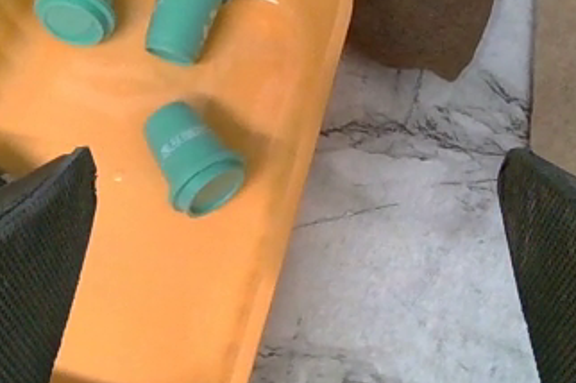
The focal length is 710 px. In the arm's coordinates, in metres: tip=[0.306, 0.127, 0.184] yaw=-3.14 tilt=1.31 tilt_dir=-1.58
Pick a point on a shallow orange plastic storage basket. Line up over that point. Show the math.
Shallow orange plastic storage basket: pixel (174, 290)
Spot straight below the gripper: (281, 267)
Offset right in the picture ≈ -0.046 m
Offset up in the picture ≈ 0.001 m
Picture right, in the arm's axes = (cos(yaw), sin(yaw)) = (cos(-3.14), sin(-3.14)) = (-1.000, -0.002)
Picture up, in the arm's axes = (-sin(yaw), cos(yaw)) = (0.002, -1.000)
Move = offset right × picture right + offset up × picture up = -0.046 × (-1.000, -0.002) + 0.001 × (0.002, -1.000) = (0.046, -0.001) m
New position = tip + move = (0.306, 0.127) + (0.046, -0.001) = (0.352, 0.126) m
Distance to move = √(0.046² + (-0.001)²) = 0.046 m
Lined up to begin with (within 0.02 m)? 0.046 ≥ 0.02, so no
